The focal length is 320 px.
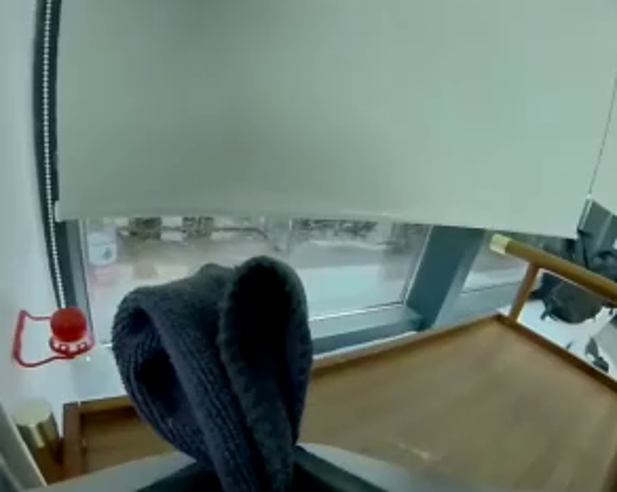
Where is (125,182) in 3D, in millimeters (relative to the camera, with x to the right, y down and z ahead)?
(-206, -78, 328)

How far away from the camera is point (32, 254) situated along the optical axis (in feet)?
0.867

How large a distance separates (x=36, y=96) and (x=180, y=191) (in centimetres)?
19.6

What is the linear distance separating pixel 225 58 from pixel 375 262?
0.691 meters

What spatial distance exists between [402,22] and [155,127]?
0.395m

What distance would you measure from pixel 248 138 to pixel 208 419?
37.0cm

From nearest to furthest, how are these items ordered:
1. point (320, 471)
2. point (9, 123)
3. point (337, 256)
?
point (320, 471) < point (9, 123) < point (337, 256)

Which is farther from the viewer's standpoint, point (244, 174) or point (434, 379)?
point (244, 174)

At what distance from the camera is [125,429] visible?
0.608 feet

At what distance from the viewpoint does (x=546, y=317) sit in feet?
4.283

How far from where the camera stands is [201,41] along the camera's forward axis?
32.0cm

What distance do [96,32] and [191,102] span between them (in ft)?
0.421

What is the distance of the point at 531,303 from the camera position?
1.400 metres

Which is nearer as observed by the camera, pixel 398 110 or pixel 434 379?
pixel 434 379

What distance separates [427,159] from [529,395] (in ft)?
1.329

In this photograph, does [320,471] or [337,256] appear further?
[337,256]

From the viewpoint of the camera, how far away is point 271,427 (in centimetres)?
7.2

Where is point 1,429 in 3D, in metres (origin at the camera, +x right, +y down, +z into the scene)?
(-0.193, 0.114, 0.125)

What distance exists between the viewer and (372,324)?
85.3 centimetres

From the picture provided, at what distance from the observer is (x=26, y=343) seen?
19.5 centimetres

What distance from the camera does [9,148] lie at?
0.663ft

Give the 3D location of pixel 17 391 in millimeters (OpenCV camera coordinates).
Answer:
(-223, 110, 168)

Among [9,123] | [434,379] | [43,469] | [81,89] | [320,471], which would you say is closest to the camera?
[320,471]
